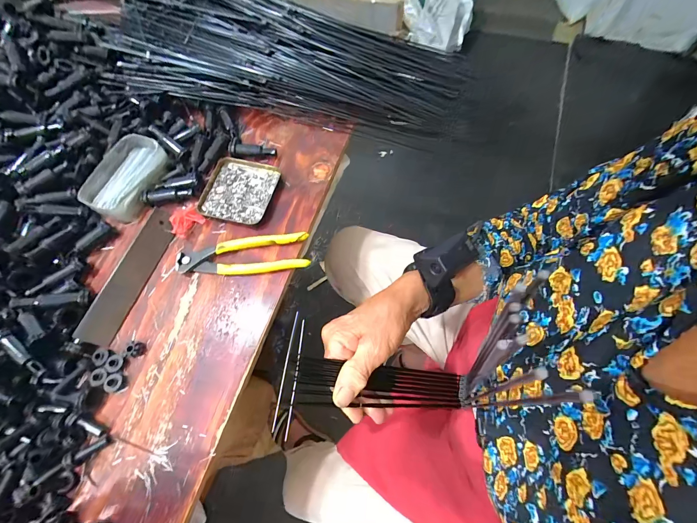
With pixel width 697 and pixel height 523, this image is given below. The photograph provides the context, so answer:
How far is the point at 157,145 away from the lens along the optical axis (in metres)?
0.42

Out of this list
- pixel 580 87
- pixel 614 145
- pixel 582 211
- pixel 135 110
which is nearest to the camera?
pixel 582 211

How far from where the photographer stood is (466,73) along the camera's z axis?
145.8cm

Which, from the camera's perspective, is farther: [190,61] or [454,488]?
[190,61]

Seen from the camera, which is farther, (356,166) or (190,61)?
(356,166)

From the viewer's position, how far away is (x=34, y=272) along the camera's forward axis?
0.36 m

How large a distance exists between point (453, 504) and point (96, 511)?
1.340 ft

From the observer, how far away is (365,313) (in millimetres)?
283

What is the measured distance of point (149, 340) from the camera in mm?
353

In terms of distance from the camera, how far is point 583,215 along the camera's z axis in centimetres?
26.1

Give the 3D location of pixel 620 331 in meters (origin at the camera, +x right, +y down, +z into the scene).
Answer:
(0.159, 0.041, 0.174)

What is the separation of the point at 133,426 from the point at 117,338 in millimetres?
101

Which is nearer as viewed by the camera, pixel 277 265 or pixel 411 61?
pixel 277 265

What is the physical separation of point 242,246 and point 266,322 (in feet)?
0.34

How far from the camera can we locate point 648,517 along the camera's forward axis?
0.482 ft

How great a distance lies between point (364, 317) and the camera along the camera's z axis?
0.28 meters

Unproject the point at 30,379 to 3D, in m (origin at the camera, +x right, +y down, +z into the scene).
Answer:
(-0.346, 0.128, 0.323)

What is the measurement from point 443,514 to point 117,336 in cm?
47.2

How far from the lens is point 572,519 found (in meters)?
0.18

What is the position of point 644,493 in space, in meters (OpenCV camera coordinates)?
(0.152, 0.119, 0.152)

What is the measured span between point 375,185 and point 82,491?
51.52 inches

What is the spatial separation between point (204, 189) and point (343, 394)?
13.38 inches

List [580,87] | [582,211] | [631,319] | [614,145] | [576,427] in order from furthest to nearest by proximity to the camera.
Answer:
[614,145] > [580,87] > [582,211] > [576,427] > [631,319]
